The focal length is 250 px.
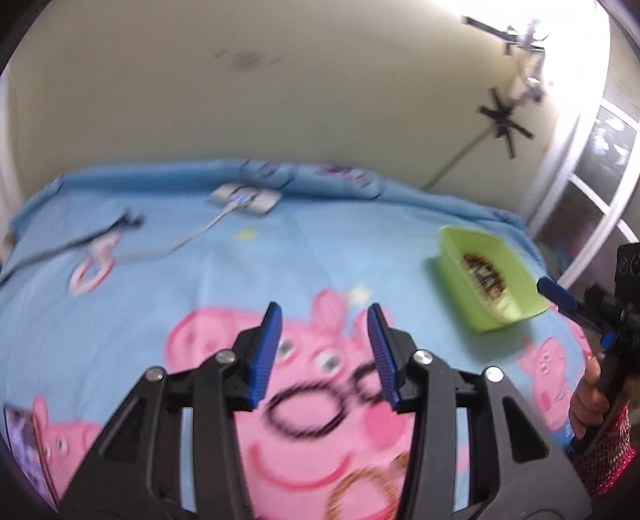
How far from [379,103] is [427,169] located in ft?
0.559

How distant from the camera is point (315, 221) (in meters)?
0.351

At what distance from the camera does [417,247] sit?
36.3 cm

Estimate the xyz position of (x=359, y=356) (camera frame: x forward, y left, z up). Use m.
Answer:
(0.214, -0.034, -0.096)

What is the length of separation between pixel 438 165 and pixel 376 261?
10.56 inches

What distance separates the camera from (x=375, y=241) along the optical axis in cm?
34.9

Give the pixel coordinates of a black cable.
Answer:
[80, 240]

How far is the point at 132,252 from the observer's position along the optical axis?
23.3 cm

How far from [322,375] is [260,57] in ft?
1.261

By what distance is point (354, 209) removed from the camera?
1.277 feet

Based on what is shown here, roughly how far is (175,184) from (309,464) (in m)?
0.389

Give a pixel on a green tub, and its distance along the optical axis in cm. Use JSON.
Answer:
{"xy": [448, 256], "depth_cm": 29.5}

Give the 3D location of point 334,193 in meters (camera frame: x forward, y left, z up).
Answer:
(0.389, -0.019, 0.096)

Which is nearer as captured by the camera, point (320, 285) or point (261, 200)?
point (320, 285)

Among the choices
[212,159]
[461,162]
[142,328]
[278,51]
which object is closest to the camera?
[142,328]

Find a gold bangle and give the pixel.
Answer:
(360, 492)

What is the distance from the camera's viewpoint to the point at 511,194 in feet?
1.724

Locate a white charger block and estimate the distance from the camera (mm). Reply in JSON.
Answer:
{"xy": [247, 195], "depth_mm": 349}

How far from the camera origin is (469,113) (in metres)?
0.355

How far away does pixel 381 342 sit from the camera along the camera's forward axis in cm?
8.9

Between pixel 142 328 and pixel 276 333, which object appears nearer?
pixel 276 333
